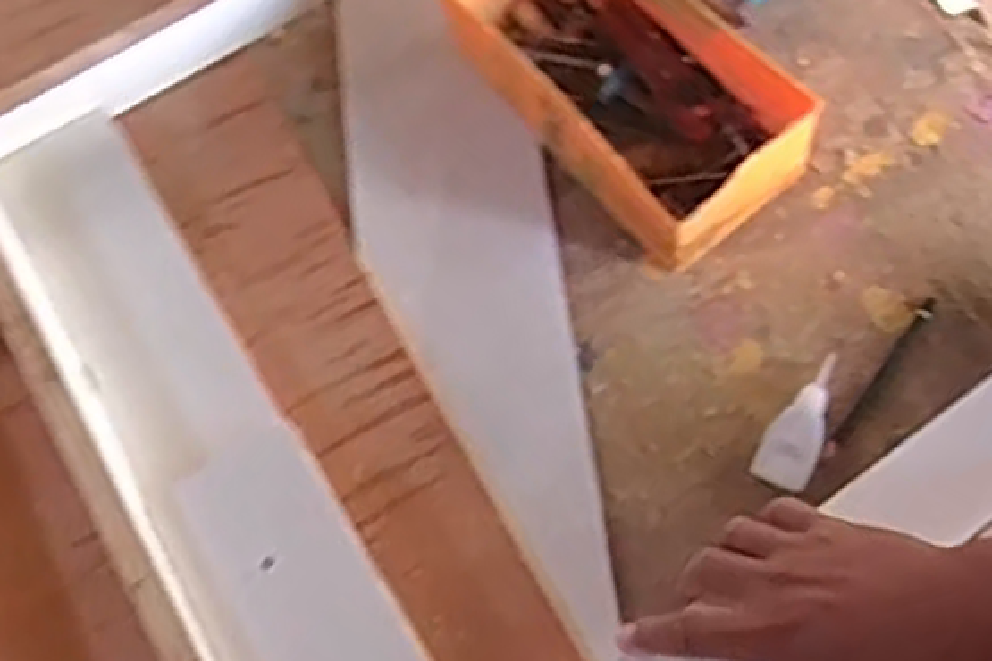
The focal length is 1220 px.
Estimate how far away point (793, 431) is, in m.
0.71
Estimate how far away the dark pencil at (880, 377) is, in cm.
74.1
